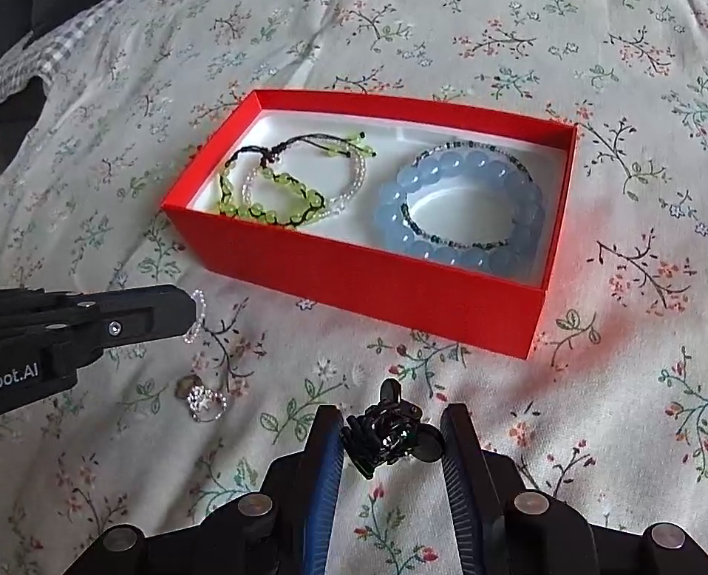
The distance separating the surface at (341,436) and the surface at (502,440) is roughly 3.2 inches.
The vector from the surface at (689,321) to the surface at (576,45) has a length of 8.8 inches.
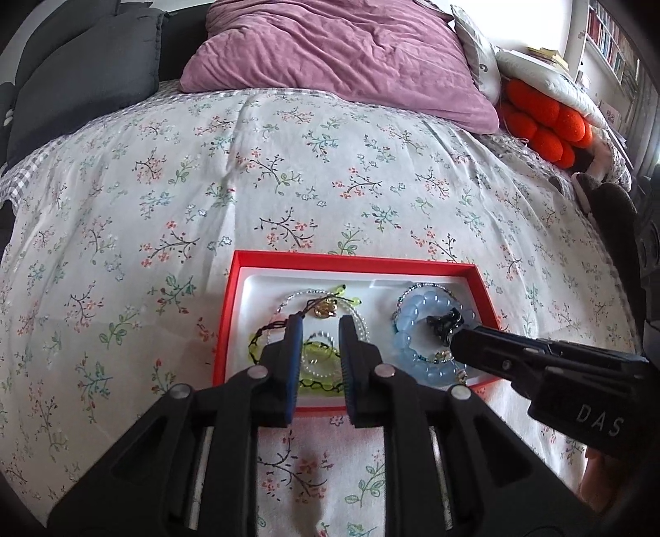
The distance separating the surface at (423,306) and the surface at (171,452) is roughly 6.4 inches.
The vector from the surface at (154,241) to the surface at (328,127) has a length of 10.2 inches.
